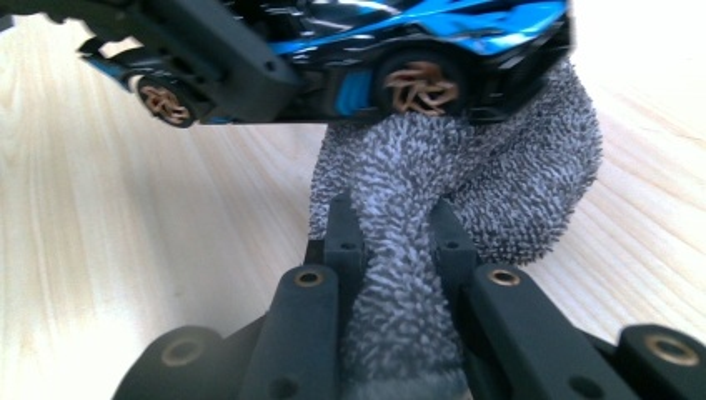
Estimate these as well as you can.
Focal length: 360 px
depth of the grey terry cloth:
10.4 cm
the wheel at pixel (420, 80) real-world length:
2.3 cm
